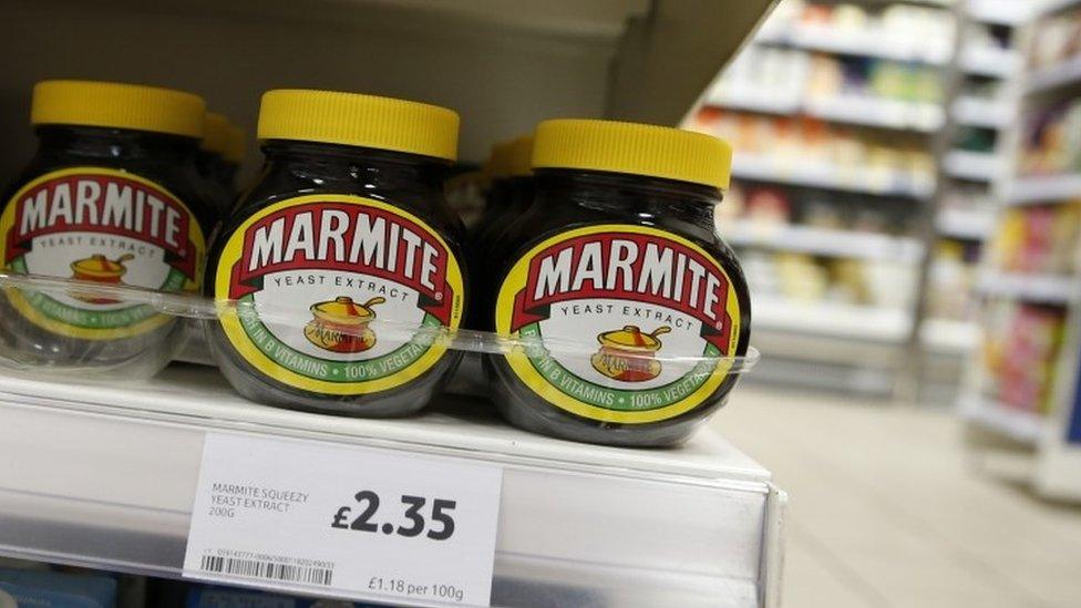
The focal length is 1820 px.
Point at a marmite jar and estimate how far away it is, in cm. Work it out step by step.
Position in the image: (342, 258)
Opposite edges: (320, 411), (364, 96)
Span in pixels = √((364 − 320)² + (411 − 96)²) = 318 px
True span ≈ 9.1 cm
Distance from the camera = focal length × true span ÷ span in pixels = 1820 × 9.1 ÷ 318 = 52.1 cm
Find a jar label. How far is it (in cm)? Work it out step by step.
Position in the image: (338, 294)
Opposite edges: (214, 282), (462, 305)
Span in pixels = √((462 − 214)² + (305 − 282)²) = 249 px
True span ≈ 7.1 cm
Distance from the camera = focal length × true span ÷ span in pixels = 1820 × 7.1 ÷ 249 = 51.9 cm
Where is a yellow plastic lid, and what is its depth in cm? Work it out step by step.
Position in the image: (632, 151)
Opposite edges: (535, 140), (730, 162)
Span in pixels = √((730 − 535)² + (162 − 140)²) = 196 px
True span ≈ 5.7 cm
Distance from the camera = focal length × true span ÷ span in pixels = 1820 × 5.7 ÷ 196 = 52.9 cm
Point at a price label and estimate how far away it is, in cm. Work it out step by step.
Position in the image: (343, 522)
Opposite edges: (195, 506), (494, 535)
Span in pixels = √((494 − 195)² + (535 − 506)²) = 300 px
True span ≈ 8.1 cm
Distance from the camera = focal length × true span ÷ span in pixels = 1820 × 8.1 ÷ 300 = 49.1 cm
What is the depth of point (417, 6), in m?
0.767
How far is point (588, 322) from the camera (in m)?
0.528
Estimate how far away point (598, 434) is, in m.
0.531
